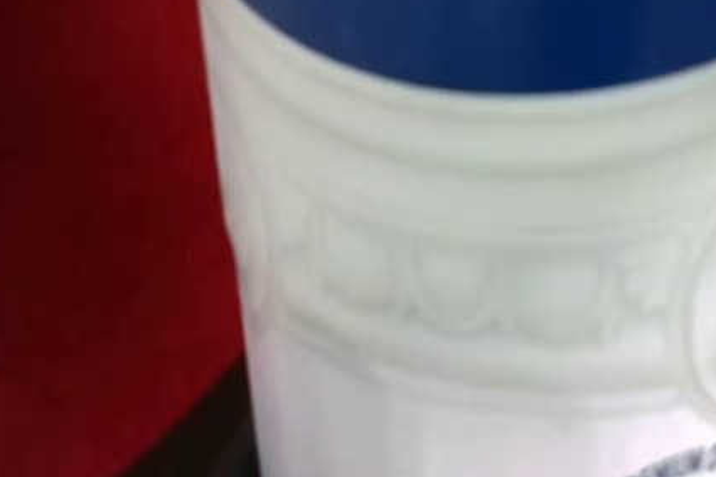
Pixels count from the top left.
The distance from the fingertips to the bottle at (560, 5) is 70 millimeters.
